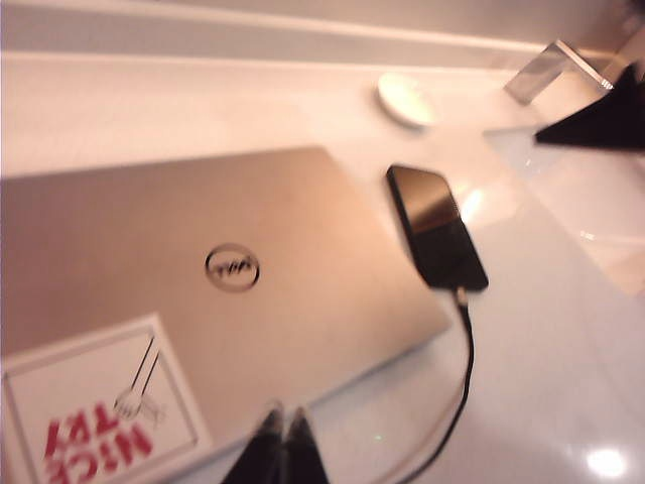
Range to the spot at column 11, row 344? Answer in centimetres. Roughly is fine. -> 25
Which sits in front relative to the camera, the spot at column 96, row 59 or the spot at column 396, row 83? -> spot at column 96, row 59
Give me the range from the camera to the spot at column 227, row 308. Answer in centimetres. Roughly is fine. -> 32
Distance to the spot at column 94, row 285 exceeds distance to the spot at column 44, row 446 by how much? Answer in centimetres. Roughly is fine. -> 6
